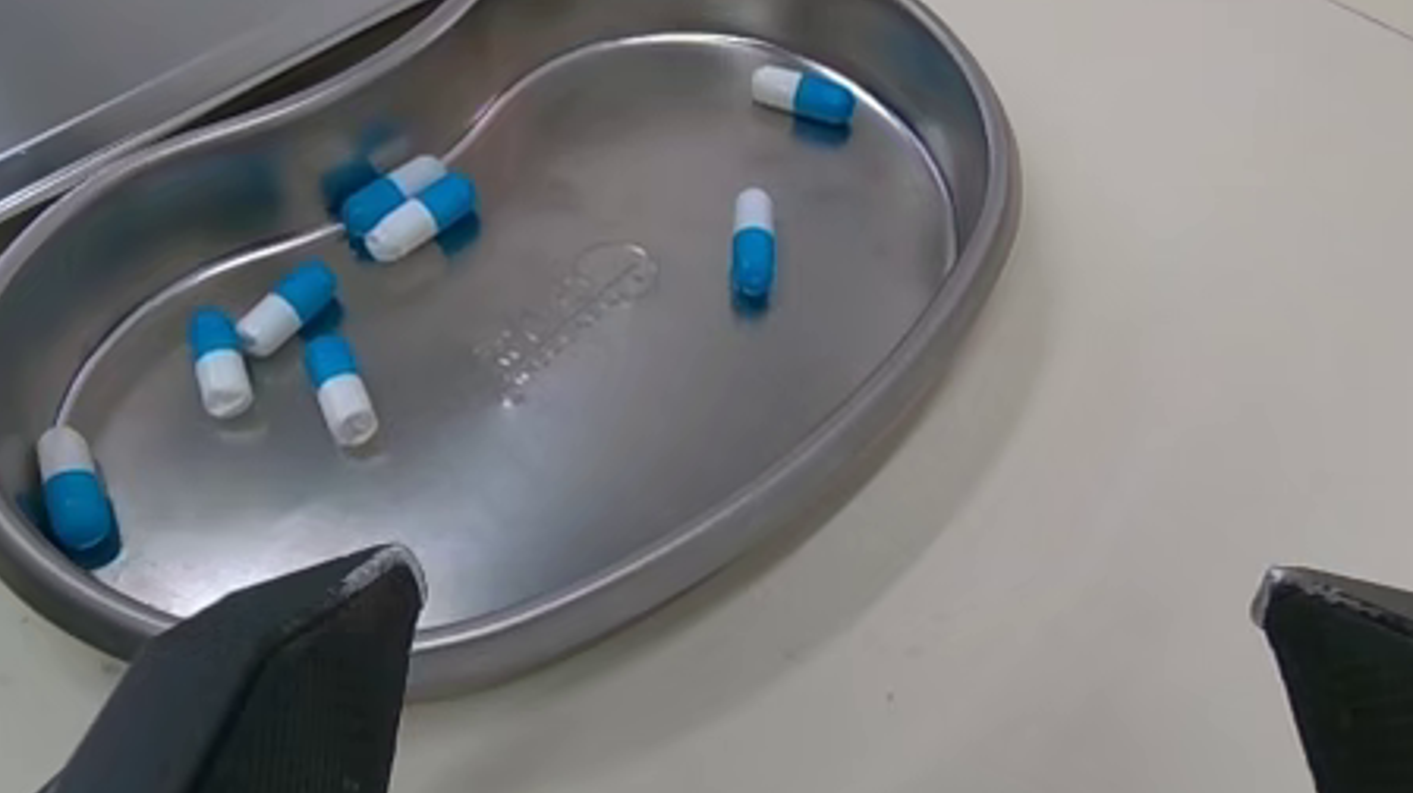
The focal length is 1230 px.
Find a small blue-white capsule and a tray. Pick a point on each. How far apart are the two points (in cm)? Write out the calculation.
Small blue-white capsule: at (306, 287), depth ≈ 20.2 cm
Tray: at (602, 429), depth ≈ 19.4 cm
Gap across the image ≈ 5.6 cm
Depth gap = 20.2 − 19.4 = 0.8 cm
Distance = √(gap across the image² + depth gap²) = √(5.6² + 0.8²) = 5.7 cm
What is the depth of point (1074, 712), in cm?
17.1
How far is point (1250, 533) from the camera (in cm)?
18.9
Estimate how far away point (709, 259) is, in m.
0.216
